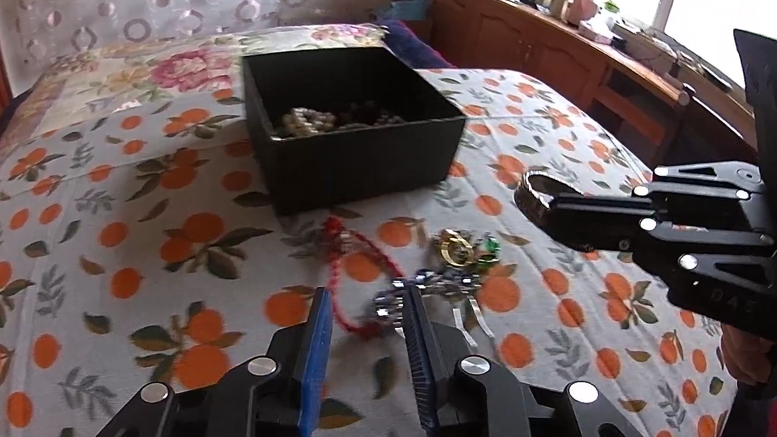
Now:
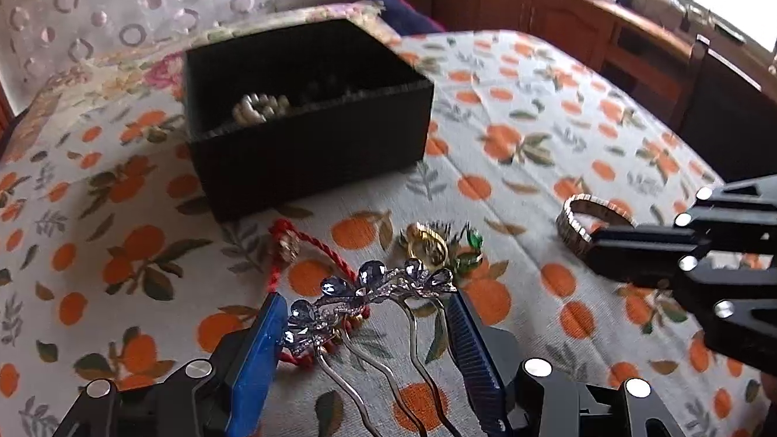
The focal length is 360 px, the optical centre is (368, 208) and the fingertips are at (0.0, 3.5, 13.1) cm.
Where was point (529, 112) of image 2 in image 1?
[531, 146]
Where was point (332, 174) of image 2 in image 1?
[379, 184]
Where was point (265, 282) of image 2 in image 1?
[323, 268]
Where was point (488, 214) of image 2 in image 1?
[500, 227]
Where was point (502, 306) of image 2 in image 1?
[513, 297]
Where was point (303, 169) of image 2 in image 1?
[358, 177]
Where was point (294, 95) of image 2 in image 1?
[338, 113]
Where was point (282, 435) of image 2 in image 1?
[345, 394]
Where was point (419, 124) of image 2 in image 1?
[450, 150]
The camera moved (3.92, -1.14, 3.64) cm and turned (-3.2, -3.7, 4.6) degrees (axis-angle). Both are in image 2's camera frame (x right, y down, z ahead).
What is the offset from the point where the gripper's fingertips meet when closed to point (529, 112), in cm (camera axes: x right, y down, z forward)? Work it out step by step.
Match in image 1: (531, 146)
Lens distortion: large, but it mostly cancels out here
With the camera's turn undone = (531, 146) rotated by (3.2, 3.7, -4.6) degrees = (556, 108)
Disparity in x = 556 - 529 = 27 px
Pixels from centre = 556 - 368 = 188 px
Depth = (focal length * move right - pixels from centre * move ahead) / disparity = (360 * 3.92 - 188 * 3.64) / 27 = (1411.2 - 684.32) / 27 = 726.88 / 27 = 26.9 cm
Right of the camera ≈ 13.3 cm
Down from the camera ≈ -7.9 cm
Offset = (right, down, depth) - fingertips = (13.3, -7.9, 26.9) - (0.0, 3.5, 13.1) = (13.3, -11.4, 13.8) cm
Would the fingertips close on that exact spot? no
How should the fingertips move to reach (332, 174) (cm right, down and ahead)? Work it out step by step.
Match in image 1: (379, 184)
Lens distortion: small
With the camera's turn undone = (379, 184) rotated by (3.2, 3.7, -4.6) degrees = (400, 162)
Disparity in x = 400 - 332 = 68 px
Pixels from centre = 400 - 368 = 32 px
Depth = (focal length * move right - pixels from centre * move ahead) / disparity = (360 * 3.92 - 32 * 3.64) / 68 = (1411.2 - 116.48) / 68 = 1294.72 / 68 = 19.0 cm
Right of the camera = (x - centre x) * depth / focal length = (332 - 368) * 19.0 / 360 = -1.9 cm
Down from the camera = (y - centre y) * depth / focal length = (174 - 208) * 19.0 / 360 = -1.8 cm
Offset = (right, down, depth) - fingertips = (-1.9, -1.8, 19.0) - (0.0, 3.5, 13.1) = (-1.9, -5.3, 5.9) cm
Would the fingertips close on that exact spot? no
